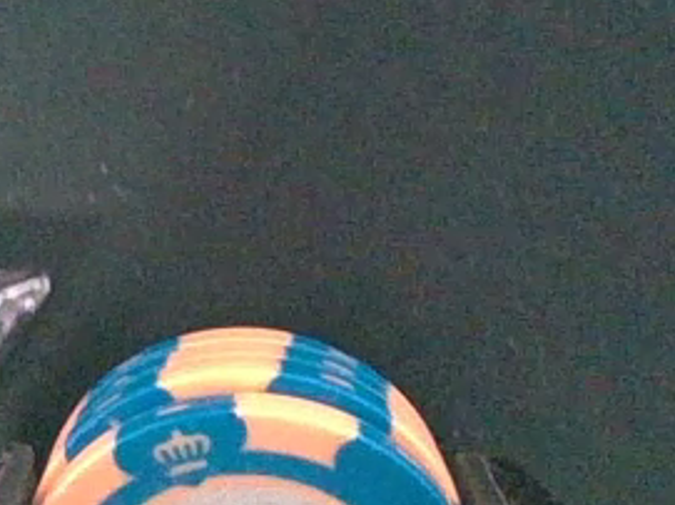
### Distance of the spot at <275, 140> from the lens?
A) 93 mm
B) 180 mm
A

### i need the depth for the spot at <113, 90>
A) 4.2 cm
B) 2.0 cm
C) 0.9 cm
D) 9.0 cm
D

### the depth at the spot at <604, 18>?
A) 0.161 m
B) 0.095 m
B

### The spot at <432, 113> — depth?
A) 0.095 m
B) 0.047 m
A

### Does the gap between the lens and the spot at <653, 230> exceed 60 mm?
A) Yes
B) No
A

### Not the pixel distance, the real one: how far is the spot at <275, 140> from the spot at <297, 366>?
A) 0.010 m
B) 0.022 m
B

